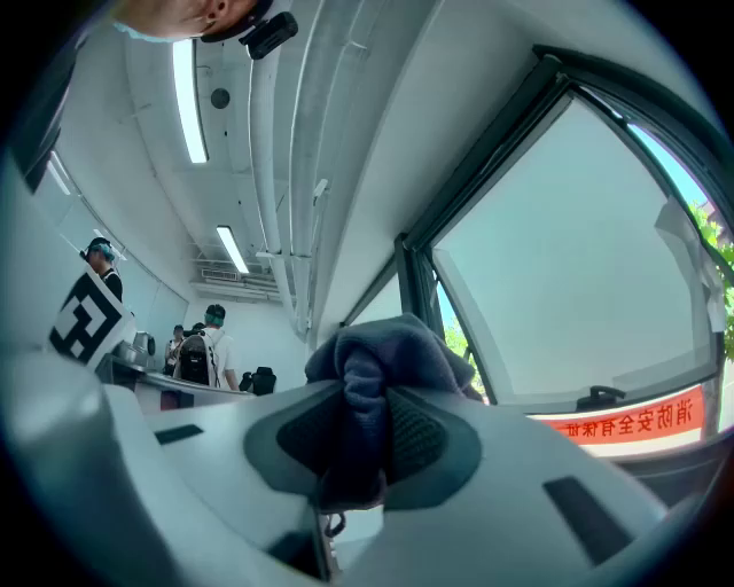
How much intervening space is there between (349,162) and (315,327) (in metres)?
2.82

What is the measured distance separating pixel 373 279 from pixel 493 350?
87.4cm

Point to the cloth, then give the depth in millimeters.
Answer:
(385, 360), 97 millimeters

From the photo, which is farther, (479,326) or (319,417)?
(479,326)

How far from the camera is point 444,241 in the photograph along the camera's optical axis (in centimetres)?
71.8

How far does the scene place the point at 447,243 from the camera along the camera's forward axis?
70.2 centimetres

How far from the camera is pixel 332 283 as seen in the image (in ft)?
4.17

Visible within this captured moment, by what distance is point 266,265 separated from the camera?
348.4cm

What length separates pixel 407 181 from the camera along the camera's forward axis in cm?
56.8

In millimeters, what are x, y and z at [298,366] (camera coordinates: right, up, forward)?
(-1588, -1633, 3566)

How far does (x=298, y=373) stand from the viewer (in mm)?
3510

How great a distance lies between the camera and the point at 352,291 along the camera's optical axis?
55.82 inches

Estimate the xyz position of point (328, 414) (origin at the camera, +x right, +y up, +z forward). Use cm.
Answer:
(-2.2, -6.5, 8.0)

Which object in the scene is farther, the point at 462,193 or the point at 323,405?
the point at 462,193

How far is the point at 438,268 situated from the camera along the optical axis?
2.375 ft

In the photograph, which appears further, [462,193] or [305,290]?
[305,290]

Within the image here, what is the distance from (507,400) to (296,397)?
0.79 metres

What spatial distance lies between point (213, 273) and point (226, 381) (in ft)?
10.71
